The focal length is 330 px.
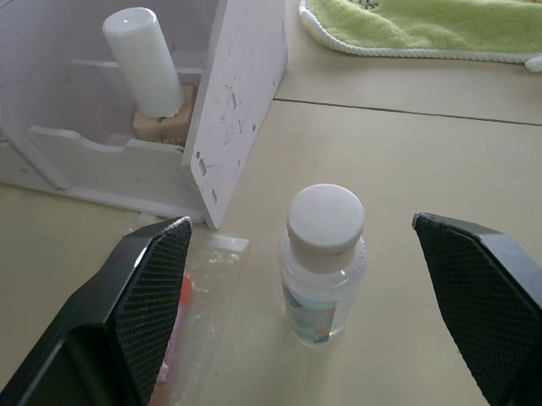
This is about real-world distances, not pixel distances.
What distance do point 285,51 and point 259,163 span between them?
0.396 feet

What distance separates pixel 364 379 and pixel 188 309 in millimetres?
96

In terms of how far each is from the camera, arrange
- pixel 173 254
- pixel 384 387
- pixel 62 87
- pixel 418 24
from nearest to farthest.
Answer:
pixel 173 254
pixel 384 387
pixel 62 87
pixel 418 24

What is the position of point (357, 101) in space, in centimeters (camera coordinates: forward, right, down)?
(26.8, 7.0, -8.0)

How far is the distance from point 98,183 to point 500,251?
0.211m

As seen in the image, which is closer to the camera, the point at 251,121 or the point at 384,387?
the point at 384,387

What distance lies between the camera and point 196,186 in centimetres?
17.4

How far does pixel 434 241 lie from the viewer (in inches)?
3.62

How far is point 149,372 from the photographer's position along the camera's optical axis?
0.222ft

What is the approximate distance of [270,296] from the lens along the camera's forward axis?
18.2 cm

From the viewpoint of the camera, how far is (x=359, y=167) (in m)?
0.228

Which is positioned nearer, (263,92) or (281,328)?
(281,328)

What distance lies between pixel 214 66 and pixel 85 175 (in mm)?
108

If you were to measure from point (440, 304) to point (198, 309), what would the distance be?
13.1 centimetres

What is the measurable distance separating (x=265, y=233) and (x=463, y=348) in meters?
0.138

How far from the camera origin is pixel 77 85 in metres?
0.218

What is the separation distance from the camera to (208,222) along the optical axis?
20.5cm

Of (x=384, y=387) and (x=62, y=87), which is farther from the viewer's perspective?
(x=62, y=87)

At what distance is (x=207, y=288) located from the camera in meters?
0.188

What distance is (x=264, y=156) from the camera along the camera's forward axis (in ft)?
0.794

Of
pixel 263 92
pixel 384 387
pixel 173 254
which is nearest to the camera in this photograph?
pixel 173 254

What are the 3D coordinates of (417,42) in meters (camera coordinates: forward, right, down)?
(0.291, 0.130, -0.139)

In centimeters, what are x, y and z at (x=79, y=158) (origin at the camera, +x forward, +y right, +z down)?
(19.2, -11.2, -2.4)
